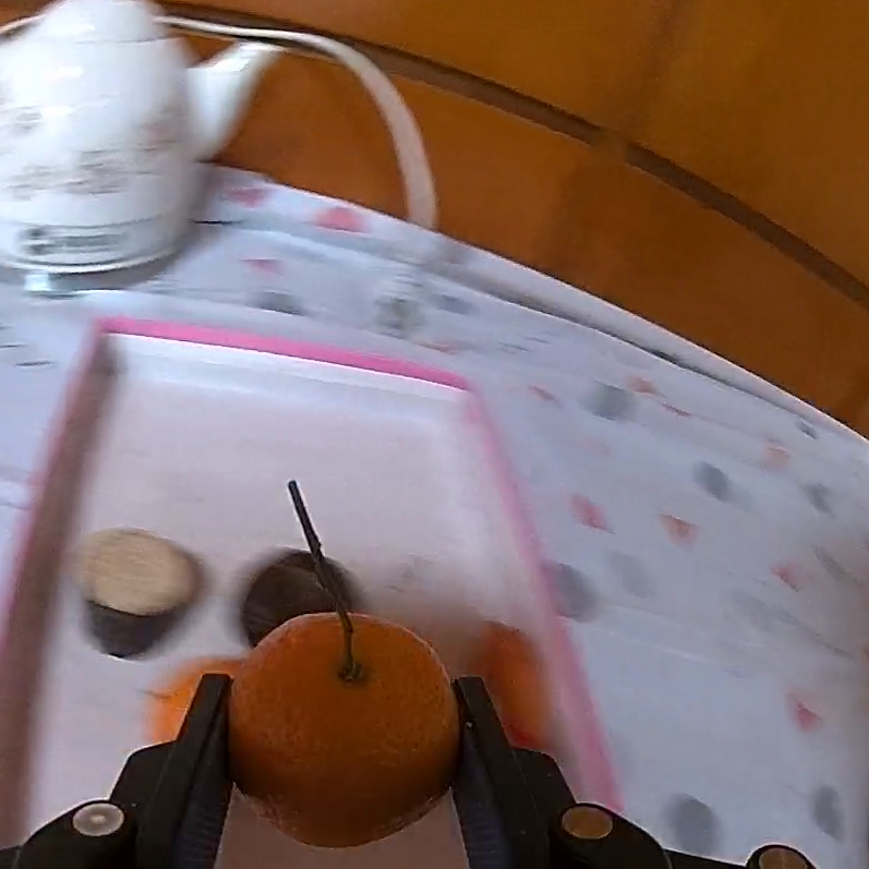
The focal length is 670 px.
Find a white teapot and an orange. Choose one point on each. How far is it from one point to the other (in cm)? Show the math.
White teapot: pixel (93, 121), depth ≈ 29.4 cm
Orange: pixel (341, 761), depth ≈ 9.2 cm
Offset across the image ≈ 27.6 cm
Depth offset = 29.4 - 9.2 = 20.2 cm
Straight-line distance = √(offset across the image² + depth offset²) = √(27.6² + 20.2²) = 34.2 cm
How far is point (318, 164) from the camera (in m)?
0.461
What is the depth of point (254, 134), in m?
0.444
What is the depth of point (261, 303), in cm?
39.2
